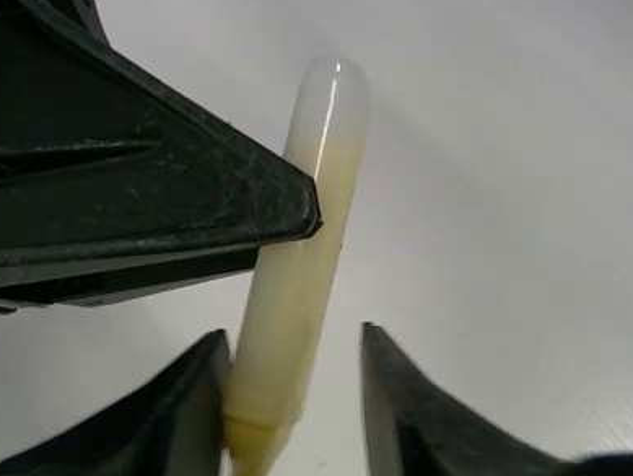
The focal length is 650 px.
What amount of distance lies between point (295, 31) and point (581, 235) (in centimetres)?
26.0

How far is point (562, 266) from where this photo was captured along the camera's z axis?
382 millimetres

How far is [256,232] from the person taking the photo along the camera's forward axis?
12.8 cm

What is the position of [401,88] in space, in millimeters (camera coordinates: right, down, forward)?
(60, -105, 457)

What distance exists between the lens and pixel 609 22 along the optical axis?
1.479 feet

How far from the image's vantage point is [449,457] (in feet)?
0.247

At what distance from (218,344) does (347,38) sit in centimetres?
39.4

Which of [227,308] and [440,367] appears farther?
[227,308]

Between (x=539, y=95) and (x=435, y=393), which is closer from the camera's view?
(x=435, y=393)

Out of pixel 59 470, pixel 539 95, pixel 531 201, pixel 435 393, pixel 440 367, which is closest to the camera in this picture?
pixel 59 470

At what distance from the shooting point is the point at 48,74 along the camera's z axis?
139 mm

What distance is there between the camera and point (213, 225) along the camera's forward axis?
0.129 meters

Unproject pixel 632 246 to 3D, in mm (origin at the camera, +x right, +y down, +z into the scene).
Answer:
(187, 5, 379)

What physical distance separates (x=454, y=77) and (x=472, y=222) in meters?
0.114

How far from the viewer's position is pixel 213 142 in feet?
0.437

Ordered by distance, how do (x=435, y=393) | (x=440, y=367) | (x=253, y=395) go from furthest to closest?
(x=440, y=367), (x=253, y=395), (x=435, y=393)

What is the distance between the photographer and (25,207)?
0.132m

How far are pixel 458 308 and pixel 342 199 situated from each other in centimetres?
25.7

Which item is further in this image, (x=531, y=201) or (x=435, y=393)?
(x=531, y=201)

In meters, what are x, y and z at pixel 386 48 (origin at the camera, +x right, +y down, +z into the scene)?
(0.051, -0.138, 0.475)

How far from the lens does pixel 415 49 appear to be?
470mm

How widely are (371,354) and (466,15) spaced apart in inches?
16.06

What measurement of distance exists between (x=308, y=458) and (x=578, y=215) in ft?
0.715
